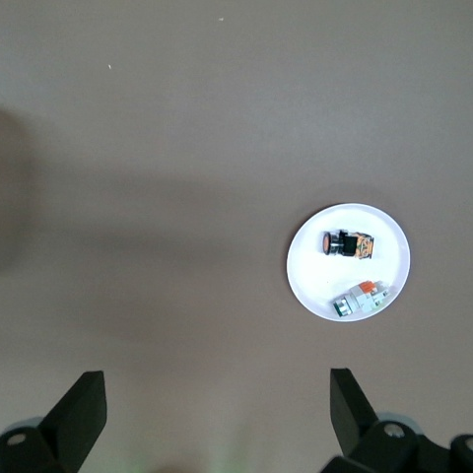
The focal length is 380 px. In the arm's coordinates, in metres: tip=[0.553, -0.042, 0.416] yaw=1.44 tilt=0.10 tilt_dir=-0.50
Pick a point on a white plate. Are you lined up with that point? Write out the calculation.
White plate: pixel (320, 278)
Where the gripper would land: (243, 218)
Offset right in the image ~ 0.119 m
Offset up in the image ~ -0.095 m
Image right, in the arm's axes = (cos(yaw), sin(yaw)) = (cos(1.44), sin(1.44)) = (0.130, 0.991)
Image up, in the arm's axes = (-sin(yaw), cos(yaw)) = (-0.991, 0.130)
Move = offset right * image right + offset up * image up = 0.119 * (0.130, 0.991) + (-0.095) * (-0.991, 0.130) = (0.110, 0.106) m
Goal = tip + move = (0.553, -0.042) + (0.110, 0.106) = (0.663, 0.064) m
Distance to move = sqrt(0.110**2 + 0.106**2) = 0.153 m
Lined up (within 0.02 m)? 0.153 >= 0.02, so no
